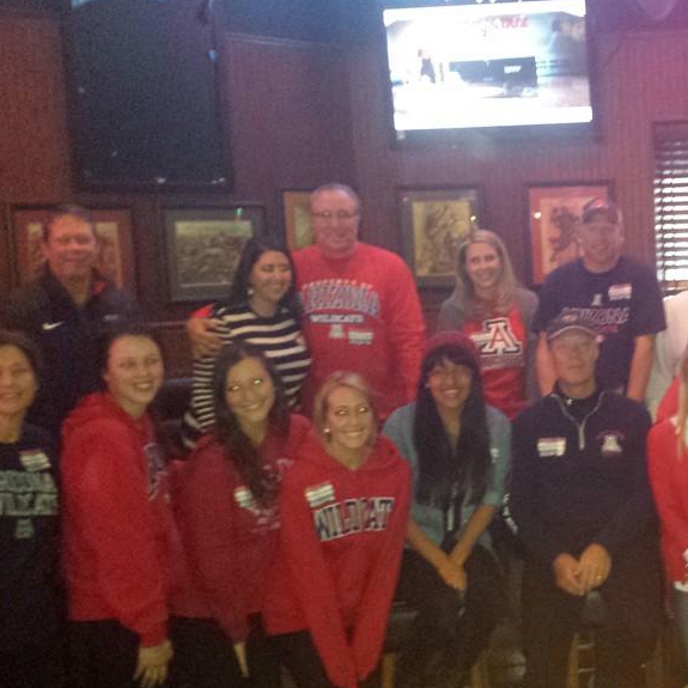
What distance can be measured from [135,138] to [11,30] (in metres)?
0.59

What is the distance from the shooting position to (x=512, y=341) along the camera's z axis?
337 centimetres

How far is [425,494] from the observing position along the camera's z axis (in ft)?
9.51

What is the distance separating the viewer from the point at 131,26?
3.73 m

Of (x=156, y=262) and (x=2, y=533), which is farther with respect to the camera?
(x=156, y=262)

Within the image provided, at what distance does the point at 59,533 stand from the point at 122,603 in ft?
0.88

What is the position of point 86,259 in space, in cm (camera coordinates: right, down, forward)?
(-78, -26, 287)

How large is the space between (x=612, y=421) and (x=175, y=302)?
189 centimetres

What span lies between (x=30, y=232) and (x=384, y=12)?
5.95ft

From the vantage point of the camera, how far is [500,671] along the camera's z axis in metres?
3.21

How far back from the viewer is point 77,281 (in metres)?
2.86

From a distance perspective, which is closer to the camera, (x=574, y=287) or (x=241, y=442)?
(x=241, y=442)

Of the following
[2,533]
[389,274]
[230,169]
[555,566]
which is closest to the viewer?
[2,533]

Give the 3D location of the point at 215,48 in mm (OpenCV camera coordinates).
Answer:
(-529, -1222, 3943)

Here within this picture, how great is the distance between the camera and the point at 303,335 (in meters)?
3.21

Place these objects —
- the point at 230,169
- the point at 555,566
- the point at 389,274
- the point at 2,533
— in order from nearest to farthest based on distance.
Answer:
the point at 2,533 → the point at 555,566 → the point at 389,274 → the point at 230,169

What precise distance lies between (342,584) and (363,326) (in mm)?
997

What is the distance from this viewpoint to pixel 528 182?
442cm

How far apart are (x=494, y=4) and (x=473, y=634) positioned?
2799 millimetres

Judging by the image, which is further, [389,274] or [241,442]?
[389,274]

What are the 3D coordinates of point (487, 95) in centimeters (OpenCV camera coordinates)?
(64, -111, 423)

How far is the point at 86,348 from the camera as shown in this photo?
9.13 ft

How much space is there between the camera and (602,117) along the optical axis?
444 cm
